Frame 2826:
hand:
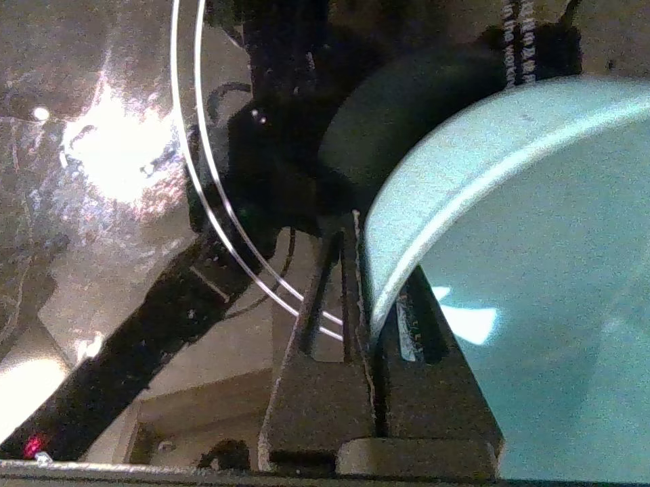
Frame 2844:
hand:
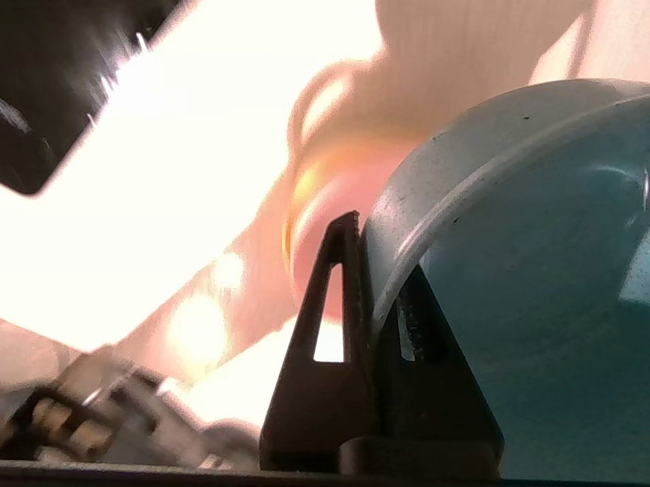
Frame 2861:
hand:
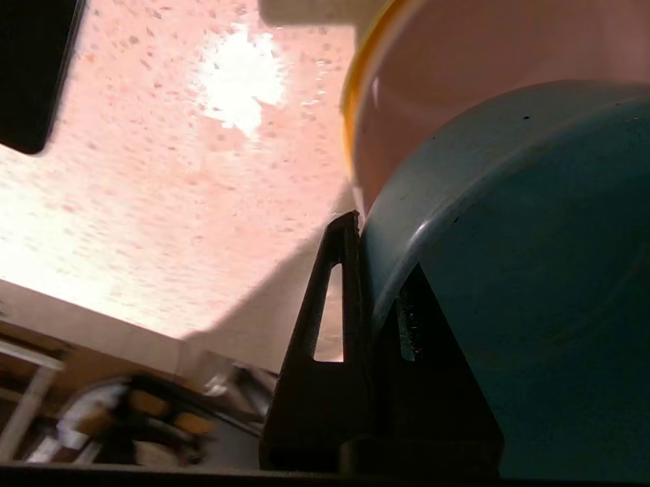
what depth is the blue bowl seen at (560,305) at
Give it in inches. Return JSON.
{"estimate_in": 6.4}
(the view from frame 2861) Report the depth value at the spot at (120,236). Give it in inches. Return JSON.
{"estimate_in": 9.5}
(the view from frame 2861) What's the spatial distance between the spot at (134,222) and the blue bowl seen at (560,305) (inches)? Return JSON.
{"estimate_in": 8.1}
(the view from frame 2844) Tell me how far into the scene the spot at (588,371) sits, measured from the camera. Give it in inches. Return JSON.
{"estimate_in": 6.2}
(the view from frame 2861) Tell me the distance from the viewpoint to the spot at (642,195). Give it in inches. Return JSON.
{"estimate_in": 5.3}
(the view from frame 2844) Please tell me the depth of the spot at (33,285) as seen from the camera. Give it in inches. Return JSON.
{"estimate_in": 11.4}
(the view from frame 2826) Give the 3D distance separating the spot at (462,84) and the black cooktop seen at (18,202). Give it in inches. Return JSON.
{"estimate_in": 5.0}
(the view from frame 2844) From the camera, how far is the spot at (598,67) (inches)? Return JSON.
{"estimate_in": 10.8}
